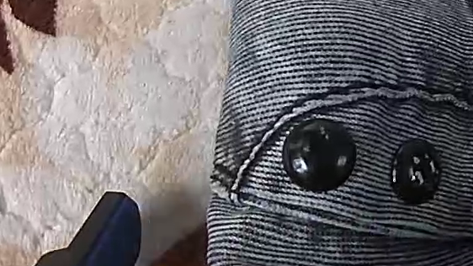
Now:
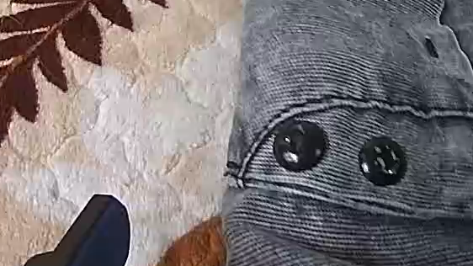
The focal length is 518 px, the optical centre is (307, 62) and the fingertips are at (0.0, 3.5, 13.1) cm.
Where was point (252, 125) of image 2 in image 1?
[250, 120]
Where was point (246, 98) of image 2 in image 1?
[241, 81]
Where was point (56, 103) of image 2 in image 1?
[0, 88]
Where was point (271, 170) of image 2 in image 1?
[279, 187]
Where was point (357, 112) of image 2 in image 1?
[391, 106]
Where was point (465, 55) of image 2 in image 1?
out of view
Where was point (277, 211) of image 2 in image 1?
[284, 242]
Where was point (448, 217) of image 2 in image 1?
out of view
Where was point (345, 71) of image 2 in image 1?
[375, 44]
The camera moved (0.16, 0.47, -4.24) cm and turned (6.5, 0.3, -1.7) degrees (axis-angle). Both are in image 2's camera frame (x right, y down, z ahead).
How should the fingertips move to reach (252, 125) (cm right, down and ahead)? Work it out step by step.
Match in image 1: (250, 120)
Lens distortion: small
Without the rotation = (250, 120) rotated by (-6.5, -0.3, 1.7) degrees = (244, 179)
Disparity in y = 179 − 125 = 54 px
Pixels from centre = 179 − 62 = 117 px
Depth = (focal length × move down − pixels from centre × move ahead) ÷ disparity = (518 × 0.47 − 117 × (-4.24)) ÷ 54 = (243.46 − (-496.08)) ÷ 54 = 739.54 ÷ 54 = 13.7 cm
Right of the camera = (x − centre x) × depth ÷ focal length = (252 − 307) × 13.7 ÷ 518 = -1.5 cm
Down from the camera = (y − centre y) × depth ÷ focal length = (125 − 62) × 13.7 ÷ 518 = 1.7 cm
From the fingertips = (right, down, depth) − fingertips = (-1.5, 1.7, 13.7) − (0.0, 3.5, 13.1) = (-1.5, -1.8, 0.6) cm
Is that point where the fingertips would close? maybe
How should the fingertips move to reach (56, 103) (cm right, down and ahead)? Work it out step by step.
Match in image 1: (0, 88)
Lens distortion: too large to triangulate
Estimated depth ≈ 16.5 cm
Right of the camera ≈ -8.7 cm
Down from the camera ≈ 1.4 cm
From the fingertips = (right, down, depth) − fingertips = (-8.7, 1.4, 16.5) − (0.0, 3.5, 13.1) = (-8.7, -2.1, 3.4) cm
Is that point where the fingertips would close? no
